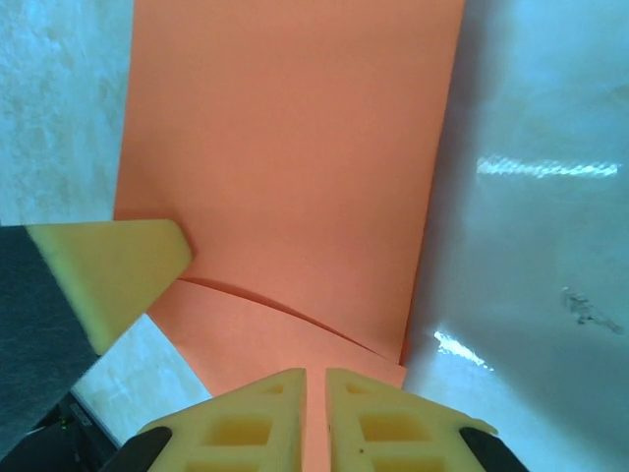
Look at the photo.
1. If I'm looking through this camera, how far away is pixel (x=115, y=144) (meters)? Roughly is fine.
0.23 m.
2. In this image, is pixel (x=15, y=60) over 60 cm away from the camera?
No.
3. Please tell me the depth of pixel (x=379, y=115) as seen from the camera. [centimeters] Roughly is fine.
11 cm.
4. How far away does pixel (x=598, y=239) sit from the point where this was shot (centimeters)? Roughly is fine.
8 cm.
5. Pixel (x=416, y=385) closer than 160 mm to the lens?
Yes.
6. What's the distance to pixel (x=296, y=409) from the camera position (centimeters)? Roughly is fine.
7 cm.
